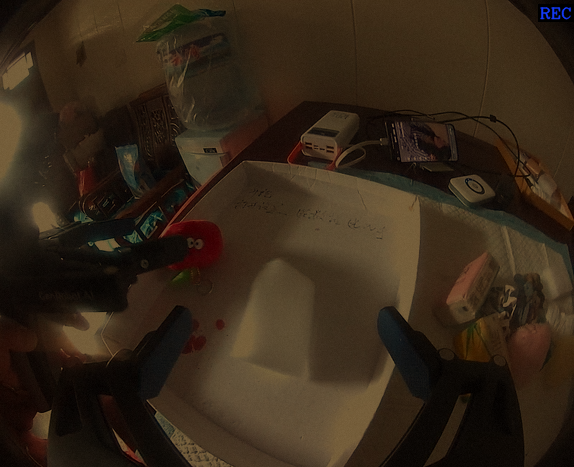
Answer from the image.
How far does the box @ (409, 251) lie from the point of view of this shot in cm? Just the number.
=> 20.2
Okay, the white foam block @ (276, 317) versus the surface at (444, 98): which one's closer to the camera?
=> white foam block @ (276, 317)
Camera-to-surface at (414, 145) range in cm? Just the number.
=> 29.6
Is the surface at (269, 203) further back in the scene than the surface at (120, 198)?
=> No.
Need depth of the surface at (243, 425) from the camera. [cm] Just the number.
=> 13.9
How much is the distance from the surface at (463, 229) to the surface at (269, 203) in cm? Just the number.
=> 27.6
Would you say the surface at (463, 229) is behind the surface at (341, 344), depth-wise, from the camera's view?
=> Yes.
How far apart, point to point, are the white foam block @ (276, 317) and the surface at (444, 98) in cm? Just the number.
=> 69.6
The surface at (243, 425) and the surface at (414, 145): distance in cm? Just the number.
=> 43.5
